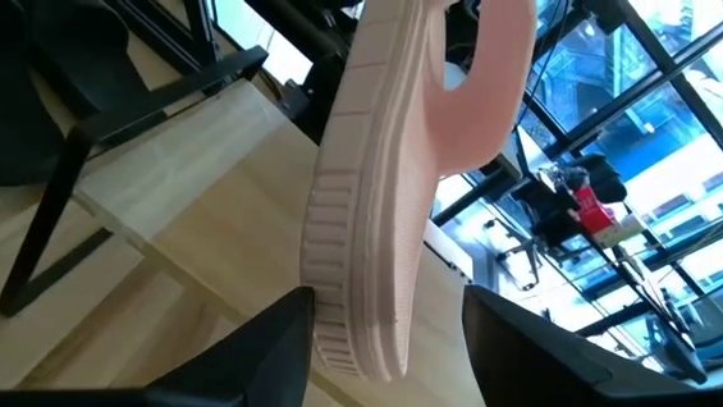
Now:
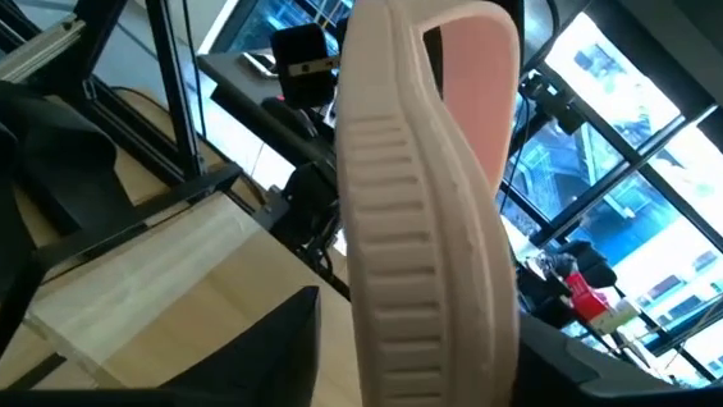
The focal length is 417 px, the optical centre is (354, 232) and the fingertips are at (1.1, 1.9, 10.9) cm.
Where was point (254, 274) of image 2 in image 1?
[281, 163]
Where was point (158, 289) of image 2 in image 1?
[194, 172]
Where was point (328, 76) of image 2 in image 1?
out of view
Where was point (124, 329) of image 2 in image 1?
[167, 208]
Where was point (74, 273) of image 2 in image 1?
[113, 152]
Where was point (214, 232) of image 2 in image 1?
[242, 119]
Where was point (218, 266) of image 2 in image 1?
[247, 155]
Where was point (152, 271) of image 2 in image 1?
[187, 155]
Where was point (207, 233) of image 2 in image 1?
[236, 120]
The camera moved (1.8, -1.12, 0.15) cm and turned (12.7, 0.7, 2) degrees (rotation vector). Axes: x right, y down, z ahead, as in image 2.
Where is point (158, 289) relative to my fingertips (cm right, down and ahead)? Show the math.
Same point in image 1: (194, 172)
Lens distortion: small
Corrected for the turn = (194, 172) rotated by (-12.7, -0.7, -2) degrees = (189, 271)
Shift in x = 189 − 158 = 31 px
Pixels from centre = 189 − 354 = -165 px
Depth = (focal length × move right − pixels from centre × move ahead) ÷ shift = (417 × 1.8 − (-165) × 0.15) ÷ 31 = (750.6 − (-24.75)) ÷ 31 = 775.35 ÷ 31 = 25.0 cm
Right of the camera ≈ -11.9 cm
Down from the camera ≈ 3.5 cm
From the fingertips = (right, down, depth) − fingertips = (-11.9, 3.5, 25.0) − (1.1, 1.9, 10.9) = (-13.0, 1.6, 14.1) cm
Would closing now pinch that exact spot? no
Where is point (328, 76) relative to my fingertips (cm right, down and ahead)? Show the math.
Same point in image 1: out of view, so can't triangulate
Depth by eye ≈ 32.8 cm
Right of the camera = (x − centre x) × depth ÷ focal length = (328 − 354) × 32.8 ÷ 417 = -2.0 cm
Down from the camera = (y − centre y) × depth ÷ focal length = (76 − 232) × 32.8 ÷ 417 = -12.3 cm
From the fingertips = (right, down, depth) − fingertips = (-2.0, -12.3, 32.8) − (1.1, 1.9, 10.9) = (-3.1, -14.2, 21.9) cm
Would closing now pinch that exact spot? no
